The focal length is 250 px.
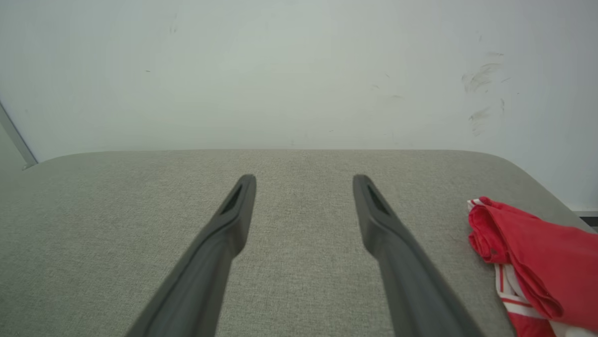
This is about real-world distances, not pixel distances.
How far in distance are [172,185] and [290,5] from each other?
0.456m

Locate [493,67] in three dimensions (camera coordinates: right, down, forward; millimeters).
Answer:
(452, -234, 548)

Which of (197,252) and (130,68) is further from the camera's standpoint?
(130,68)

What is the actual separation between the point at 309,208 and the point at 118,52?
68.2 centimetres

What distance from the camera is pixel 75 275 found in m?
0.274

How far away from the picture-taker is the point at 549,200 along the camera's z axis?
1.136 feet

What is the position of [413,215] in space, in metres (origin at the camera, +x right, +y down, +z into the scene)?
(0.152, 0.062, 0.322)

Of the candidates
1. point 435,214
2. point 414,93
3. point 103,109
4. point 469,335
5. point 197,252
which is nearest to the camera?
point 469,335

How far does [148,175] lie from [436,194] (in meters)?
0.496

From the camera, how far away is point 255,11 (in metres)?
0.553

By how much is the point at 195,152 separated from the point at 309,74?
33.0 centimetres

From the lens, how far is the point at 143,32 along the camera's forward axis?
60.7 cm

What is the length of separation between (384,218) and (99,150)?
3.301 feet

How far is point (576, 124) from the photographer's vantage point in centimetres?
58.1

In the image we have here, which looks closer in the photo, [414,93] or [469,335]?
[469,335]

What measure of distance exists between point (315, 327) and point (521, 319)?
178 millimetres

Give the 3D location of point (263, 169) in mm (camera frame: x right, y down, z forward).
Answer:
(-65, 1, 450)

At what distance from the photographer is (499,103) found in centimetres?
58.4

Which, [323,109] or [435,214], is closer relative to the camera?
[435,214]

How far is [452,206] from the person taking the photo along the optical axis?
334mm

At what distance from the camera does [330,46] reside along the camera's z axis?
572mm

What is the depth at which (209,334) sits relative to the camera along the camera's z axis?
6.3cm

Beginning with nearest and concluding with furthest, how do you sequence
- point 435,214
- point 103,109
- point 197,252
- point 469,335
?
point 469,335
point 197,252
point 435,214
point 103,109
